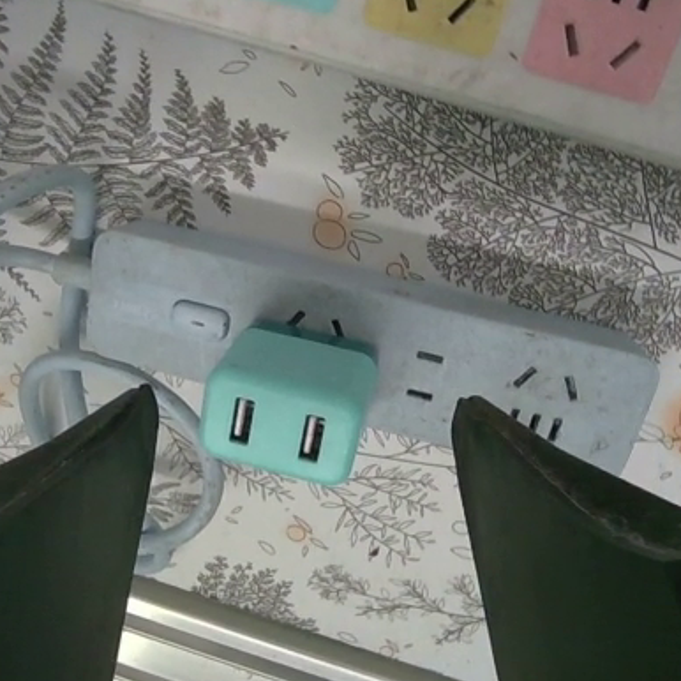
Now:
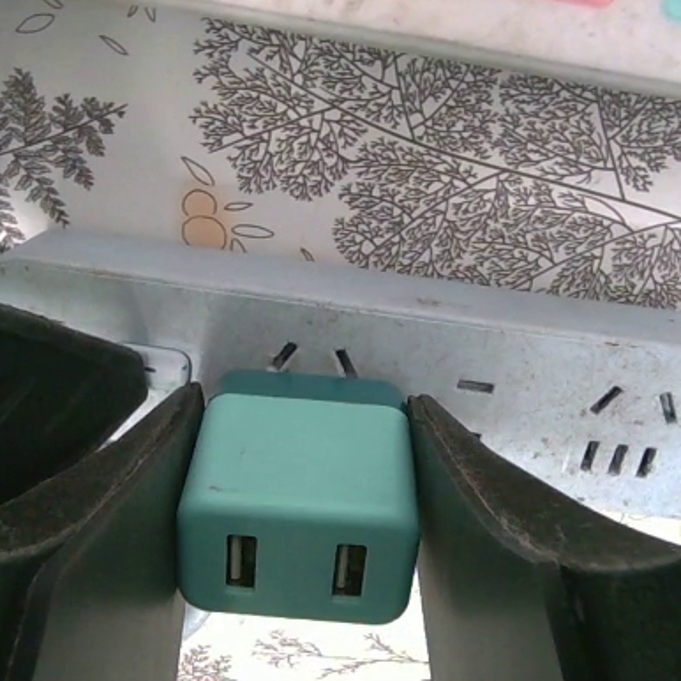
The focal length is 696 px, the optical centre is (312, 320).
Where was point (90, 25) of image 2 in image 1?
[273, 73]
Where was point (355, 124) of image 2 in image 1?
[455, 166]
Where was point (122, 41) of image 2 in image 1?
[294, 86]
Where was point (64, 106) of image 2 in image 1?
[243, 127]
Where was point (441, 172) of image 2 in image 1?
[516, 209]
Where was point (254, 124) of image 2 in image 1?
[380, 157]
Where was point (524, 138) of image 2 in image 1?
[582, 191]
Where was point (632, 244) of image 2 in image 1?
[659, 283]
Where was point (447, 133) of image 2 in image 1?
[523, 180]
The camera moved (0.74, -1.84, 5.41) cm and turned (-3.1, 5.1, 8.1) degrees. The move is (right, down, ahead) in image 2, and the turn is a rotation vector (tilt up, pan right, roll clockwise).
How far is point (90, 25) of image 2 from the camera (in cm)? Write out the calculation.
Same point in image 1: (273, 73)
Lens distortion: small
With the camera's turn undone = (273, 73) rotated by (3.1, -5.1, -8.1) degrees = (171, 39)
Shift in x = 171 - 90 = 81 px
Pixels from centre = 171 - 312 = -141 px
Depth = (focal length * move right - pixels from centre * move ahead) / shift = (696 * 0.74 - (-141) * 5.41) / 81 = (515.04 - (-762.81)) / 81 = 1277.85 / 81 = 15.8 cm
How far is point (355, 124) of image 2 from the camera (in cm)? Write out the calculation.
Same point in image 1: (455, 166)
Lens distortion: small
With the camera's turn undone = (455, 166) rotated by (3.1, -5.1, -8.1) degrees = (368, 114)
Shift in x = 368 - 355 = 13 px
Pixels from centre = 368 - 312 = 56 px
Depth = (focal length * move right - pixels from centre * move ahead) / shift = (696 * 0.74 - 56 * 5.41) / 13 = (515.04 - 302.96) / 13 = 212.08 / 13 = 16.3 cm
